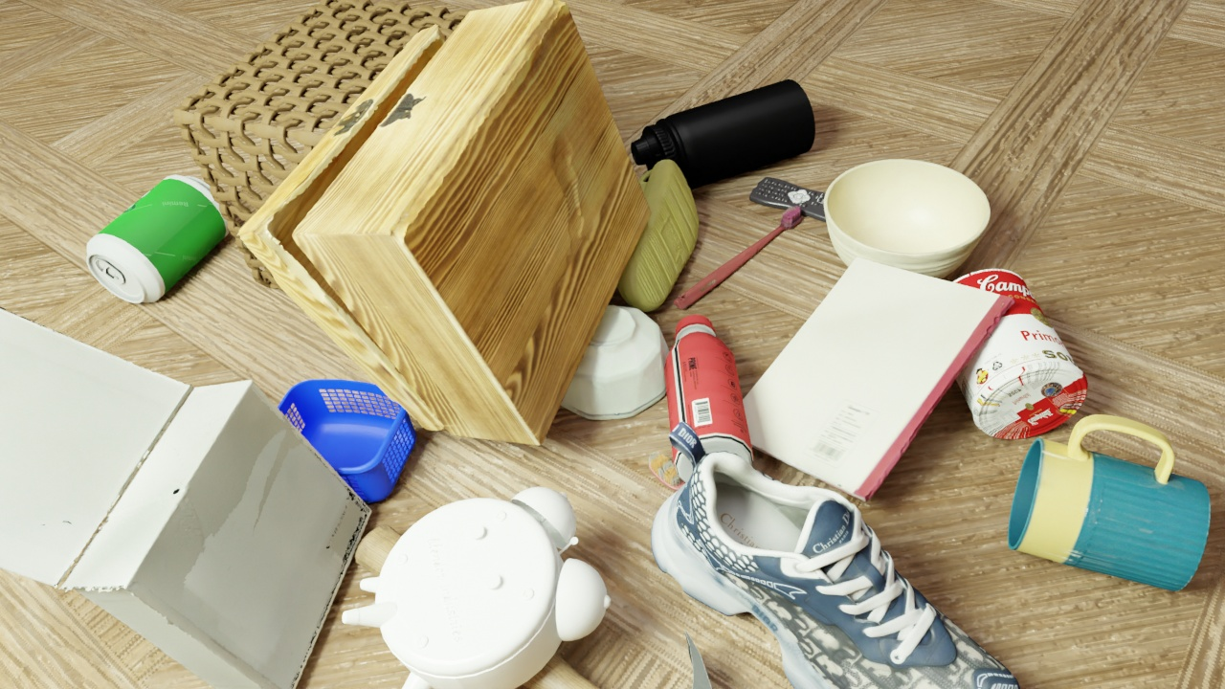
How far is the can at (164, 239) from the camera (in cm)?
95.9
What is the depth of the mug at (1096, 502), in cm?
60.8
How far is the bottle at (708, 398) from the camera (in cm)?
74.0
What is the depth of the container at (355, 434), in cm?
74.5
